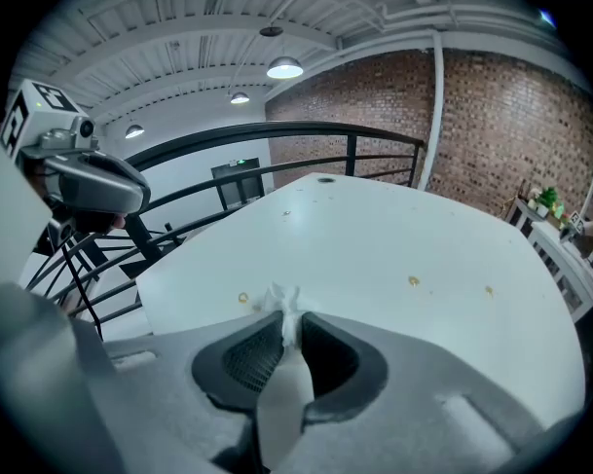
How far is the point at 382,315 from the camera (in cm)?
11.4

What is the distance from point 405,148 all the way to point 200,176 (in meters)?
5.817

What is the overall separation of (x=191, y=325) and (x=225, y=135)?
704mm

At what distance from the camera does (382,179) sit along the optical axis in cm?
230.6

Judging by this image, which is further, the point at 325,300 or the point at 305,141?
the point at 305,141

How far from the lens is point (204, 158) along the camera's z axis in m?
4.283

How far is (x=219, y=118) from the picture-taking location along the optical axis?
3.779 meters

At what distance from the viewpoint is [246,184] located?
5871 mm

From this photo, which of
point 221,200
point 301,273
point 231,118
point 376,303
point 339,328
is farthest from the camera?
point 221,200

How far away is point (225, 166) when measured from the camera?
4971 millimetres

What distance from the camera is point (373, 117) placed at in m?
1.898

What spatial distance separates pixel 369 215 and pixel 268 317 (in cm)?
24.9

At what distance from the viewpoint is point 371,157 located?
1.089 m

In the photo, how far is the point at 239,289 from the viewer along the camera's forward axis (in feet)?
0.485

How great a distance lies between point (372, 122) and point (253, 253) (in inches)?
116.44

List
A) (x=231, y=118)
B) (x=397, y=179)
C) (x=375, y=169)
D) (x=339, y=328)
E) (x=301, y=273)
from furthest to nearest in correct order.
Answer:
(x=231, y=118) > (x=375, y=169) > (x=397, y=179) > (x=301, y=273) > (x=339, y=328)

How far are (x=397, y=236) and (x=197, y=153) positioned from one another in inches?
231.71

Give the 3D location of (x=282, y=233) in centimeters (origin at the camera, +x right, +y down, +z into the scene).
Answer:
(-2.1, -0.6, 22.9)

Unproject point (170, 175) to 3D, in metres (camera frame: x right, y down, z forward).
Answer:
(-4.056, -2.009, 3.695)

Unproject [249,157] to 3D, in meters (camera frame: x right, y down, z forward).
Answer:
(-1.855, -3.199, 5.320)

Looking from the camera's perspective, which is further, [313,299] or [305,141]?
[305,141]

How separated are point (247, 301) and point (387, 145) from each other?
2837mm

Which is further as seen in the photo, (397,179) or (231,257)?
(397,179)
